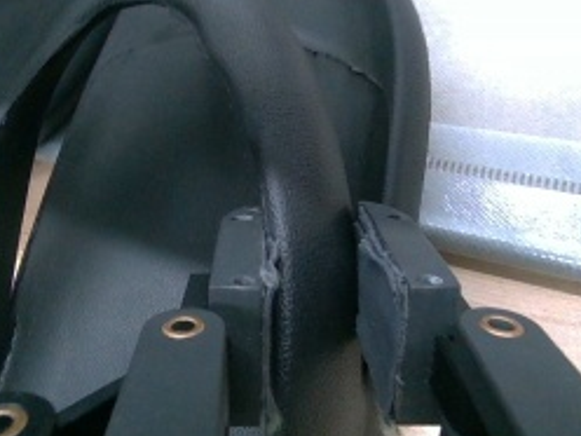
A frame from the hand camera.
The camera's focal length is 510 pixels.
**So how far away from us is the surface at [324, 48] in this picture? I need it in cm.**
~16.4 cm

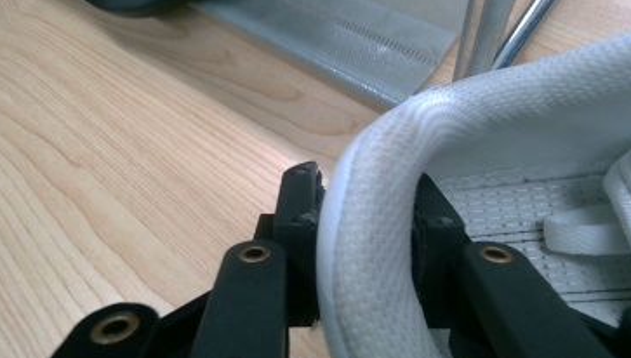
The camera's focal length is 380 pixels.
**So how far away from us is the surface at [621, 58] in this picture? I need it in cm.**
~9.1 cm

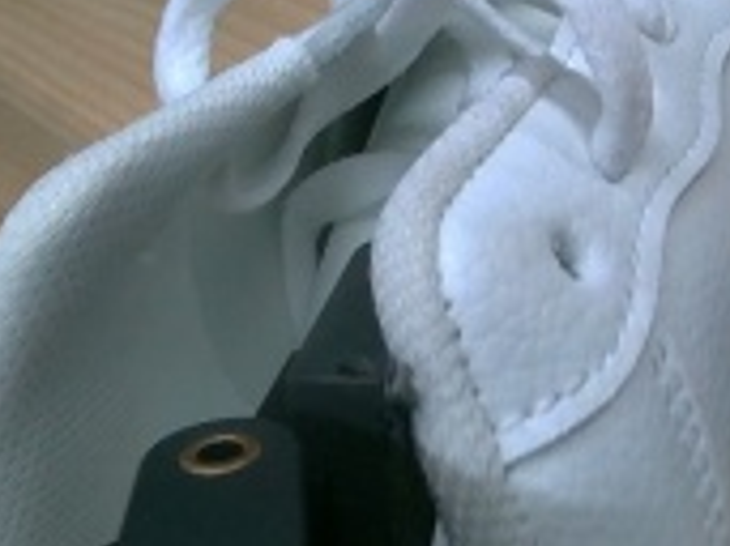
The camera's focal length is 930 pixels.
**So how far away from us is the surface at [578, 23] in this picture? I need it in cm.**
~9.8 cm

